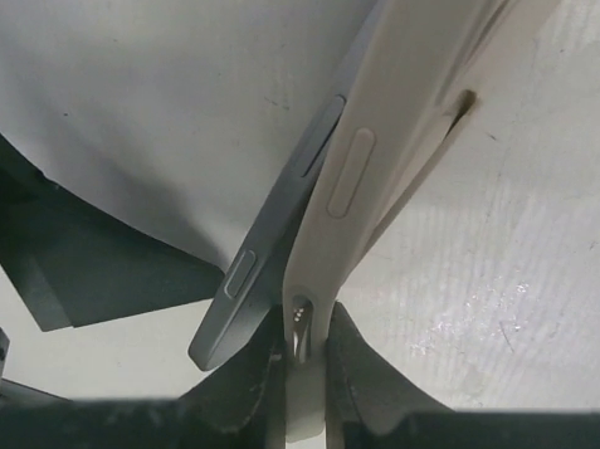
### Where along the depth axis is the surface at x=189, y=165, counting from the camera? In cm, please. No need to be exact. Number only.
19

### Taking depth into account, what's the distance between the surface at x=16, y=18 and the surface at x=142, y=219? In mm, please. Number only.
84

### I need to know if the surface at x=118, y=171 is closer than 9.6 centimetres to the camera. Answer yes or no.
no

